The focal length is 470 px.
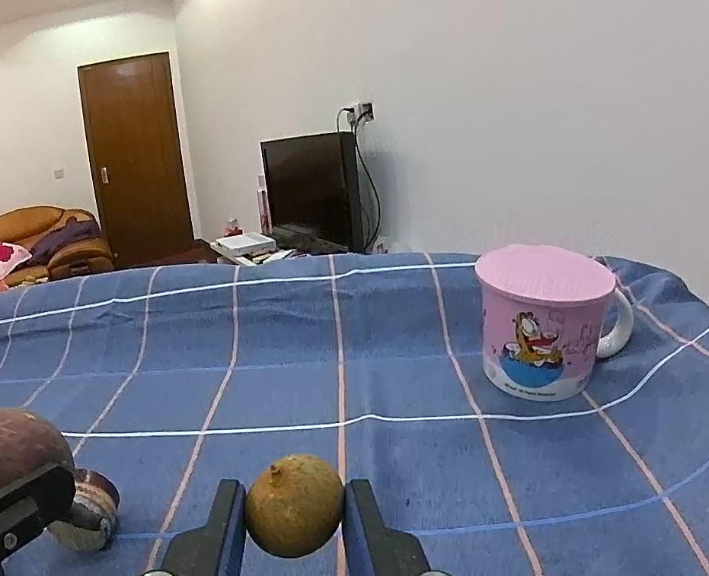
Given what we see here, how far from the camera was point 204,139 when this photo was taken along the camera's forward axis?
3674 millimetres

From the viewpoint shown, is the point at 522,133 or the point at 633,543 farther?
the point at 522,133

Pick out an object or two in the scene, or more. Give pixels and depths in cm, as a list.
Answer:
- brown sofa [33, 237]: 318.1 cm
- checked blue cloth [359, 381]: 33.5 cm
- cartoon mug [544, 329]: 28.2 cm
- television [311, 188]: 186.0 cm
- wooden door [136, 153]: 395.7 cm

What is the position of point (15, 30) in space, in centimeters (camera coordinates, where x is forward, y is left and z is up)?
(302.2, 293.5, 262.6)

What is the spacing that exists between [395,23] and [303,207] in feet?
2.851

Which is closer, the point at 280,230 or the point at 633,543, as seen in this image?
the point at 633,543

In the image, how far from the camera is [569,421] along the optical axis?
275mm

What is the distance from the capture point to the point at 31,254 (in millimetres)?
2904

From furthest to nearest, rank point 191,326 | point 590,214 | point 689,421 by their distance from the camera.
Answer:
point 590,214
point 191,326
point 689,421

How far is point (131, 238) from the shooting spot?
408.9 centimetres

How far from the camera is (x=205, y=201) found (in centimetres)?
403.3

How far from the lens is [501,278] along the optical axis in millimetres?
305

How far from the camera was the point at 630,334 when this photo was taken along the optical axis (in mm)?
324

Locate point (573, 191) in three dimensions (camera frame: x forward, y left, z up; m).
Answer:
(1.013, -0.521, 0.245)

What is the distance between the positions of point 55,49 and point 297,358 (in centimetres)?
458.6

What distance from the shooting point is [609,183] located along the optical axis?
3.003ft

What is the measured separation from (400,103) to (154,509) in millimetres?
1512

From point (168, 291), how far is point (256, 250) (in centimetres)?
178.0
